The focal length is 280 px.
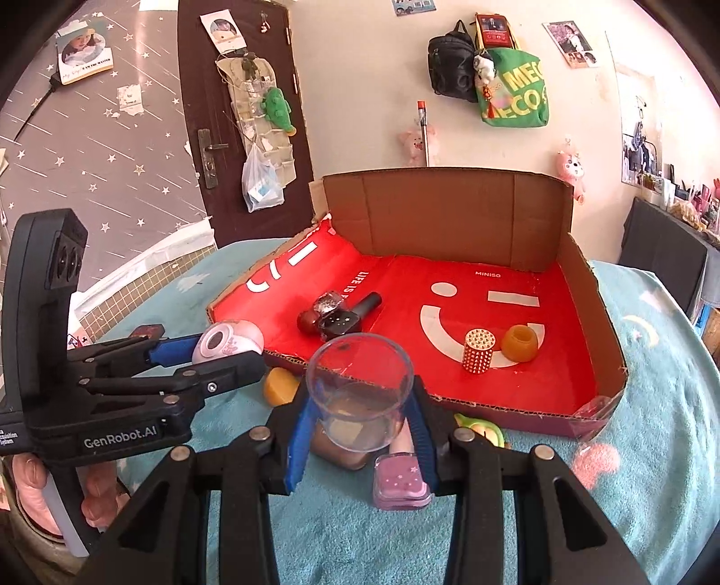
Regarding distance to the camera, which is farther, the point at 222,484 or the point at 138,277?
the point at 138,277

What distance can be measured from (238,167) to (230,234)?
12.29 inches

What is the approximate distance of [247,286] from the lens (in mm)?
299

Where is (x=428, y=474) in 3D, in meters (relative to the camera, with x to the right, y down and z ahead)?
(0.020, 0.049, 0.072)

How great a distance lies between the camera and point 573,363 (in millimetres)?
184

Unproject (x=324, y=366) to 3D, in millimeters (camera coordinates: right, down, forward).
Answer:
(-16, 24, 120)

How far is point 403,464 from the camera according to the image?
151mm

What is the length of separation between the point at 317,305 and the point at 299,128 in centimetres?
147.1

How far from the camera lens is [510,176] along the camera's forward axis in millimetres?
278

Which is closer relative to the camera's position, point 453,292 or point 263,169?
point 453,292

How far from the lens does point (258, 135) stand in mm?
1019

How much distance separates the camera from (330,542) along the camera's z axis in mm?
125

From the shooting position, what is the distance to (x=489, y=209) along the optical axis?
1.039 ft

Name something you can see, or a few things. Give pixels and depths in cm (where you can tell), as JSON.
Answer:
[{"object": "tray", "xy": [530, 407]}, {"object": "green-yellow toy", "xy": [484, 432]}, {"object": "amber cup", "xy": [520, 342], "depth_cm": 21.1}, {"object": "clear plastic cup", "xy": [360, 395]}, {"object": "brown bottle", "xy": [341, 450]}, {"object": "pink nail polish bottle", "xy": [401, 484], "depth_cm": 13.9}]

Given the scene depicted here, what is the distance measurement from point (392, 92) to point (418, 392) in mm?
1492

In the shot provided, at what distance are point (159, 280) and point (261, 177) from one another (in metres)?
0.61

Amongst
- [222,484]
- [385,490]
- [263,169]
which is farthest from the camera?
[263,169]

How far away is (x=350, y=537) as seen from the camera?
0.13 m
